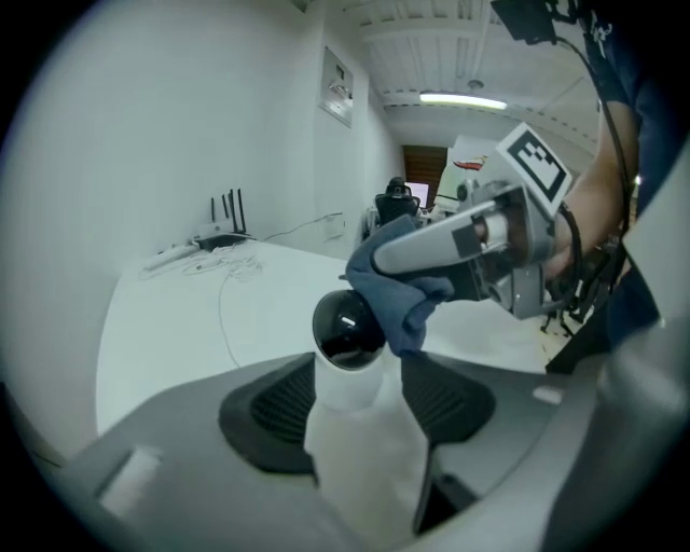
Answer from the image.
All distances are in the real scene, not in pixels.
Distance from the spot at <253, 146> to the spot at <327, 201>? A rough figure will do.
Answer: Approximately 634 mm.
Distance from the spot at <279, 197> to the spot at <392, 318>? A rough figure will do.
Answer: Approximately 1174 mm.
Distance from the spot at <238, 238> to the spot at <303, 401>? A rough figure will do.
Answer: Approximately 721 mm.
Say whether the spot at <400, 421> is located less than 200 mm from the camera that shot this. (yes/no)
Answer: Yes.
